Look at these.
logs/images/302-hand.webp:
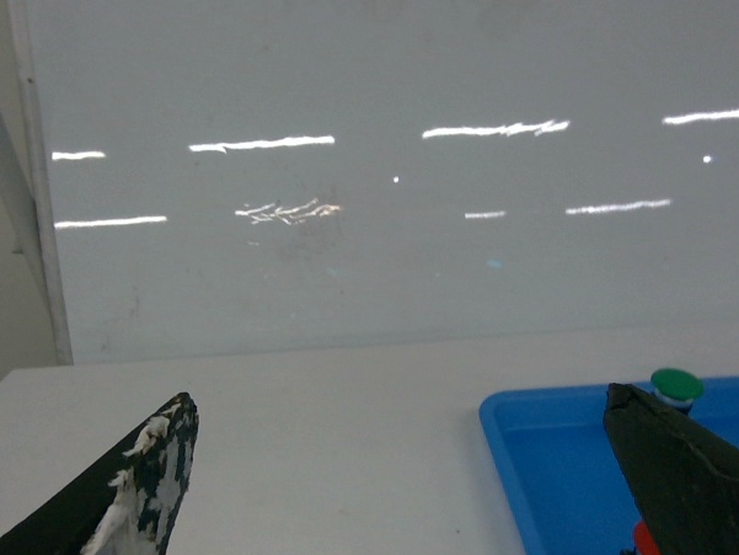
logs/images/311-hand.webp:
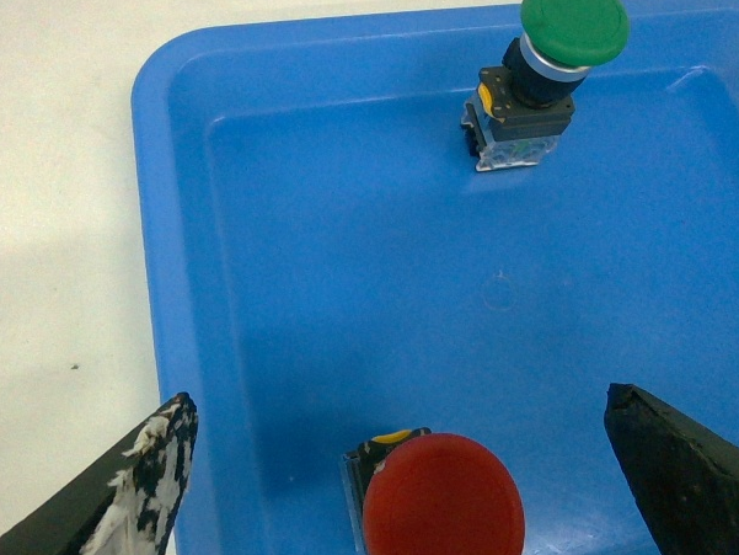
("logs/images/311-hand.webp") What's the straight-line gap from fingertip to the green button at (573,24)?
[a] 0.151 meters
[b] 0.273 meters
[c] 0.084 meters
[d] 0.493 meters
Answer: a
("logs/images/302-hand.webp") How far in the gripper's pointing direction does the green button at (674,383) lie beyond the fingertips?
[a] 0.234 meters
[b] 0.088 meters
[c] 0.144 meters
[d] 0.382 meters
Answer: a
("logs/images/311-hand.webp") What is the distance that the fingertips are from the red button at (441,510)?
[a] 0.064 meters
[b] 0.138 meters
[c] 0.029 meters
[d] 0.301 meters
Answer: c
